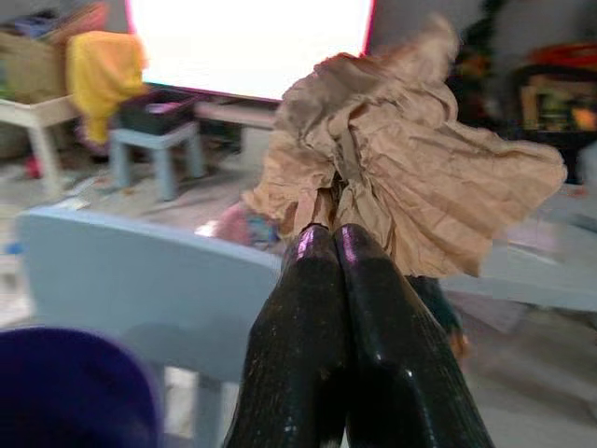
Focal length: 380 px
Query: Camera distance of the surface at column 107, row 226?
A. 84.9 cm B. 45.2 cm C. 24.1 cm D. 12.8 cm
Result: B. 45.2 cm
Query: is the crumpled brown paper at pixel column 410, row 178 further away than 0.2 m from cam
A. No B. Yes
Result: A. No
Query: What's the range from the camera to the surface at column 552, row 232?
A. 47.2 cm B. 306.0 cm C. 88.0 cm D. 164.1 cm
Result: C. 88.0 cm
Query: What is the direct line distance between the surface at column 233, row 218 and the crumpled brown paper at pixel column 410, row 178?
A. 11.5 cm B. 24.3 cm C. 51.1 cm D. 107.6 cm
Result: D. 107.6 cm
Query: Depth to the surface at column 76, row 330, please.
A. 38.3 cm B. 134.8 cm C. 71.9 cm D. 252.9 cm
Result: A. 38.3 cm
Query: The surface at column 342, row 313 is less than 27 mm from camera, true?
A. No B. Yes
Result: A. No
